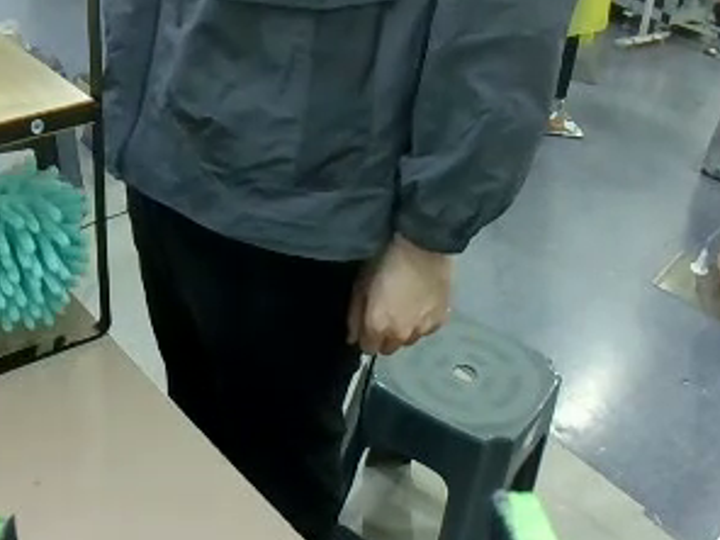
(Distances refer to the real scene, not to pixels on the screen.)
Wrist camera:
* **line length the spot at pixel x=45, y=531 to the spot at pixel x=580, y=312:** 1.99 meters
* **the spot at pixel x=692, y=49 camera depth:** 4.67 meters
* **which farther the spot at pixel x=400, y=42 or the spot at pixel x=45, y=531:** the spot at pixel x=400, y=42
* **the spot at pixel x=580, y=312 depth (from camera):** 2.25 meters
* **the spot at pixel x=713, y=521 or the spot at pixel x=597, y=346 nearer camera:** the spot at pixel x=713, y=521
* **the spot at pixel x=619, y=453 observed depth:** 1.83 meters
